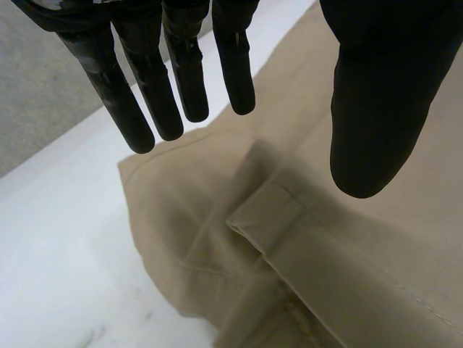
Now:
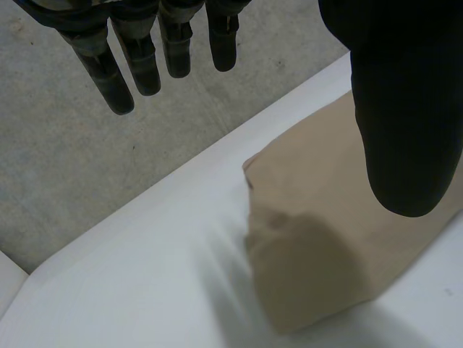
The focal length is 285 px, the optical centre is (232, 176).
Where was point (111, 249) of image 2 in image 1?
[46, 181]
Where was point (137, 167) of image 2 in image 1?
[62, 101]
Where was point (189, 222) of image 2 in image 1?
[127, 147]
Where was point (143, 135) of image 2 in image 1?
[65, 65]
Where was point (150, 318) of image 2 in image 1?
[100, 224]
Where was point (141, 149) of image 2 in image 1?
[64, 81]
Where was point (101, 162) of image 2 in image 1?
[18, 94]
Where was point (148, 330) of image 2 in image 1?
[100, 232]
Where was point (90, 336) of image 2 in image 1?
[40, 249]
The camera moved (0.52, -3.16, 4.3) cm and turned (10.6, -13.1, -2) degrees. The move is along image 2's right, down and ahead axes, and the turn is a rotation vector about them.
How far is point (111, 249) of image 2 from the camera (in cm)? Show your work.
Match in image 1: (46, 181)
Lens distortion: small
Without the rotation = (46, 181) rotated by (-10.6, 13.1, 2) degrees = (125, 226)
Shift in y = 226 - 249 = -23 px
Pixels from centre = 226 - 176 = 50 px
Depth = (focal length * move down - pixels from centre * move ahead) / shift = (285 * (-3.16) - 50 * 4.3) / (-23) = (-900.6 - 215) / (-23) = -1115.6 / (-23) = 48.5 cm
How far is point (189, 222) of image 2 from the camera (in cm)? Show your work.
Match in image 1: (127, 147)
Lens distortion: small
Without the rotation = (127, 147) rotated by (-10.6, 13.1, 2) degrees = (197, 198)
Shift in y = 198 - 222 = -24 px
Pixels from centre = 198 - 176 = 22 px
Depth = (focal length * move down - pixels from centre * move ahead) / shift = (285 * (-3.16) - 22 * 4.3) / (-24) = (-900.6 - 94.6) / (-24) = -995.2 / (-24) = 41.5 cm
